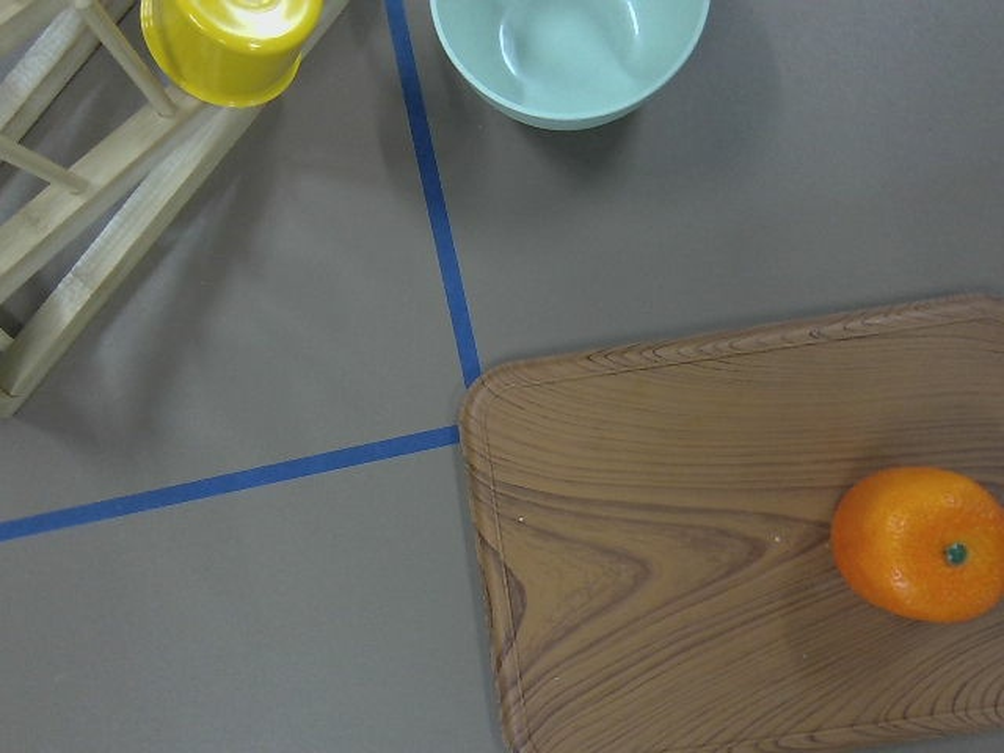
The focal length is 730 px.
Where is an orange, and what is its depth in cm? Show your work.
Position in the image: (918, 532)
Edges: (916, 468), (916, 618)
Apparent size = 618 − 468 = 150 px
Actual size ≈ 6.7 cm
Depth = focal length × actual size / apparent size = 730 × 6.7 / 150 = 32.6 cm
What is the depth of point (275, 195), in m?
0.404
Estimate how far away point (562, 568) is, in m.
0.371
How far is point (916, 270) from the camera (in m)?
0.387
